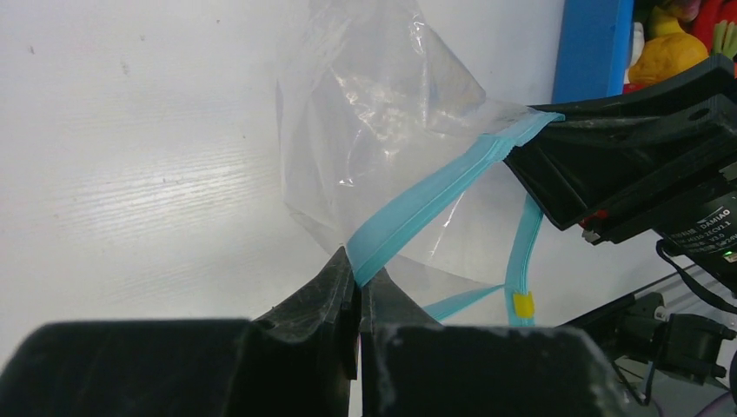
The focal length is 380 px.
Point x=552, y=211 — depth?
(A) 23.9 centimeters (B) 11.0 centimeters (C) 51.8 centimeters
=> A
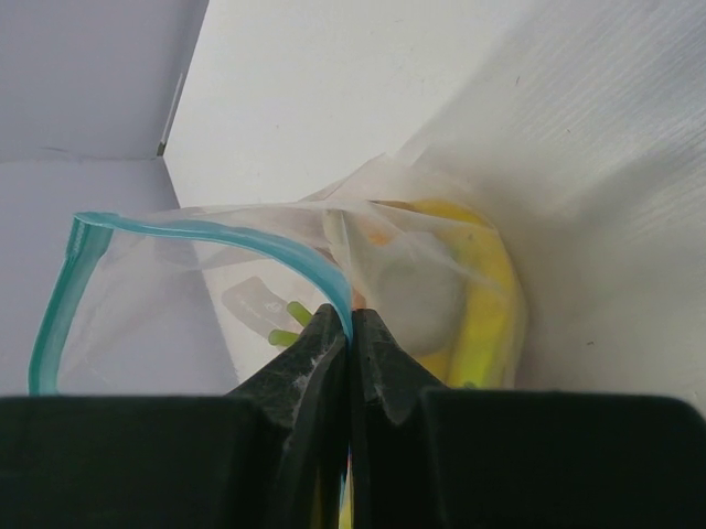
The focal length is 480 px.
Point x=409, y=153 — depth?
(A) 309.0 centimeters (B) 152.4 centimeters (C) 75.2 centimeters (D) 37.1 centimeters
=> D
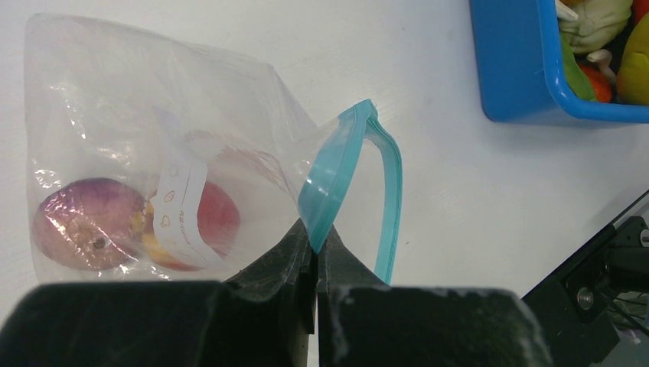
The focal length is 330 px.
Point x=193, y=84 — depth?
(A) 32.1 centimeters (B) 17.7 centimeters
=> A
